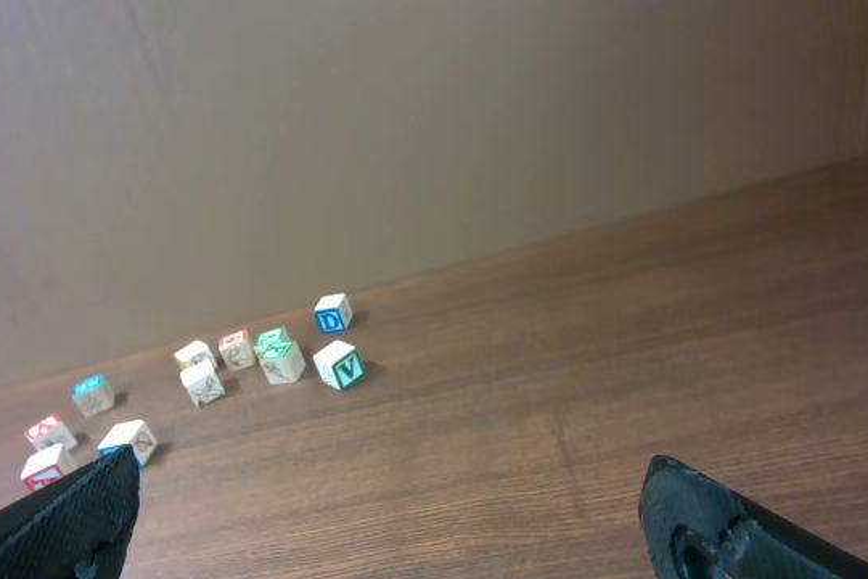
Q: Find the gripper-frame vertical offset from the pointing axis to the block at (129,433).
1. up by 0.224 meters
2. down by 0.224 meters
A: 2
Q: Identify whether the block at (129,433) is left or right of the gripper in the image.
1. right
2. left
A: 2
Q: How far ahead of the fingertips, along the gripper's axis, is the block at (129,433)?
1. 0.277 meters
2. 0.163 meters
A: 1
